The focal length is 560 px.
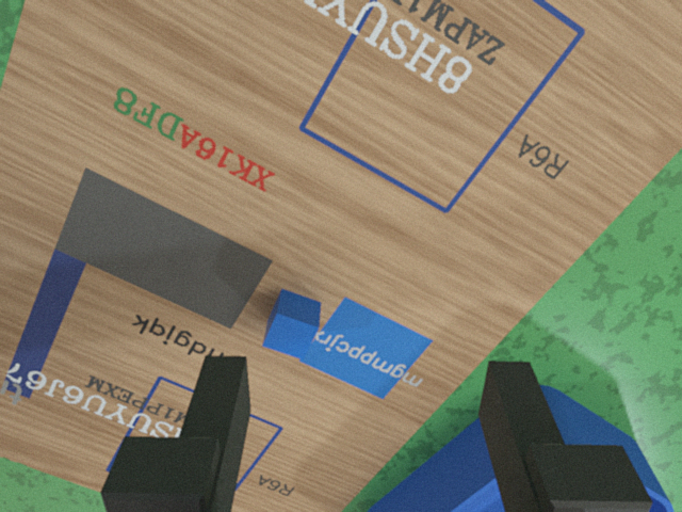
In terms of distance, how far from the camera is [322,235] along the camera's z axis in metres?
0.276

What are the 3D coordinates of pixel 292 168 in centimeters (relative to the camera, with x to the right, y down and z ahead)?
(-2.2, -4.1, 25.8)

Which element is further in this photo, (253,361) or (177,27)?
(253,361)

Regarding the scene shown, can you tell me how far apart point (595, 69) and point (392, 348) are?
0.554ft

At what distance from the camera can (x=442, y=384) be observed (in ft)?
1.061

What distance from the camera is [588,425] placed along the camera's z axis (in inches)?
12.36

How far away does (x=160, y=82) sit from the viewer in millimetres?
240

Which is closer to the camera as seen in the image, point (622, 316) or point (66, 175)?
point (66, 175)

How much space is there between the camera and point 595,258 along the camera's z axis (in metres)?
0.281

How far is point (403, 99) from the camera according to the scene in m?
0.242

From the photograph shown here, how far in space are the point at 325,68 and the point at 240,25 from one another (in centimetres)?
3.8

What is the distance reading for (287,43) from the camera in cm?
23.1

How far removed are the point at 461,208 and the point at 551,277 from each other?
6.3 cm

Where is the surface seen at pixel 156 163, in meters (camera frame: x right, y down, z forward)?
(-0.085, -0.043, 0.258)

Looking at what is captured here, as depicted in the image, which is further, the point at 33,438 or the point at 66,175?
the point at 33,438

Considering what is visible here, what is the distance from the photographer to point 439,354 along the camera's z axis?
1.025ft

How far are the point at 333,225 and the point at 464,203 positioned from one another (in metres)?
0.064
